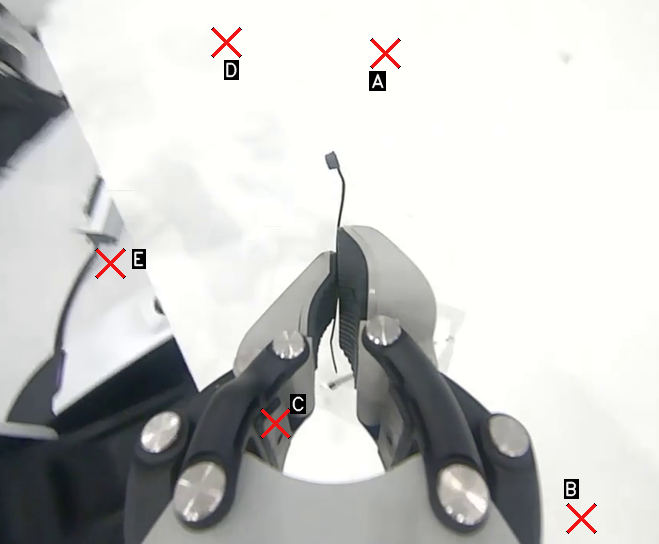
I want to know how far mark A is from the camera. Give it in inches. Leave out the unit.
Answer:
12.4
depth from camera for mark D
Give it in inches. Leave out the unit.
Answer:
14.4
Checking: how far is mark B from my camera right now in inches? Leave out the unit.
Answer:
8.8
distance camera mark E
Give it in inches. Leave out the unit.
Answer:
46.8
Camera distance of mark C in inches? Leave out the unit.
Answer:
3.2
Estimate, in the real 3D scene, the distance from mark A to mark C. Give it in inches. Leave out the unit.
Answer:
13.5
